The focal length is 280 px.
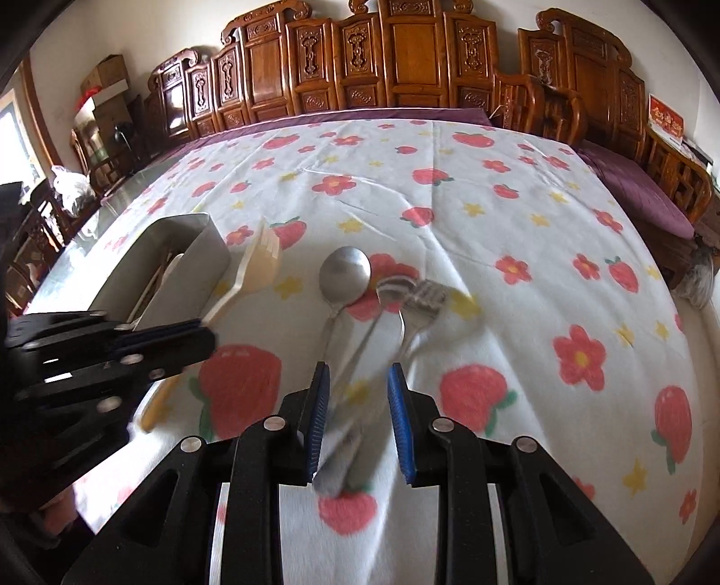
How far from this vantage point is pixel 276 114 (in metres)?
1.077

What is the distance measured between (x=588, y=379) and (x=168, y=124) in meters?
2.115

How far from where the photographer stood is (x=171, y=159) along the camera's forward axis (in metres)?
0.649

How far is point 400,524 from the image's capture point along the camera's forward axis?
0.117m

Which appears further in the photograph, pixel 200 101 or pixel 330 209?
pixel 200 101

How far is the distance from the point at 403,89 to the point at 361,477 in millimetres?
1260

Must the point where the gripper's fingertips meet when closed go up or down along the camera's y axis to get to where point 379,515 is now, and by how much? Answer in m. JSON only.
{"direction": "down", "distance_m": 0.083}

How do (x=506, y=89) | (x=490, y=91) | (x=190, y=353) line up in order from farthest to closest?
(x=490, y=91)
(x=506, y=89)
(x=190, y=353)

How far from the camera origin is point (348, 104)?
989 millimetres

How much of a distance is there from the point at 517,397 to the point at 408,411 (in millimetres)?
112

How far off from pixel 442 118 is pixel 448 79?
0.273 meters

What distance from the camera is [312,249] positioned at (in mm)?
259

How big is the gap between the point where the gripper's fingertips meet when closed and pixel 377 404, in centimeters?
4.5

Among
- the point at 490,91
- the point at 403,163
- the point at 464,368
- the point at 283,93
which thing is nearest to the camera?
the point at 464,368

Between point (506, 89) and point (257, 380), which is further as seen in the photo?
point (506, 89)

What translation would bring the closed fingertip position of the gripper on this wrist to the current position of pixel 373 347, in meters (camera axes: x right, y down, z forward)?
(0.009, -0.006, 0.060)

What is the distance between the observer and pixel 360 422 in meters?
0.159

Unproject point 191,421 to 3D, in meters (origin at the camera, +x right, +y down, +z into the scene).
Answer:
(-0.125, 0.088, 0.166)

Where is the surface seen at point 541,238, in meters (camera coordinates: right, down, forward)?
(0.189, -0.067, 0.236)

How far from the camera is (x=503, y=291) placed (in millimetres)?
204

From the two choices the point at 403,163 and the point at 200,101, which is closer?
the point at 403,163

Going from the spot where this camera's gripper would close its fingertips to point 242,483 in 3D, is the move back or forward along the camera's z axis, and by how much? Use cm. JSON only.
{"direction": "back", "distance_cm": 7.5}

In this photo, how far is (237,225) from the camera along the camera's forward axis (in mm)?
309

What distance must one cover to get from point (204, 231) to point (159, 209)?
1.058 ft

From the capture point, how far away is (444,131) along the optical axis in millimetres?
435

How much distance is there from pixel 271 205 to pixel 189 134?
1557 millimetres

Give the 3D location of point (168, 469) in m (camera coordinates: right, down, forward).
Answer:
(-0.052, 0.045, 0.052)
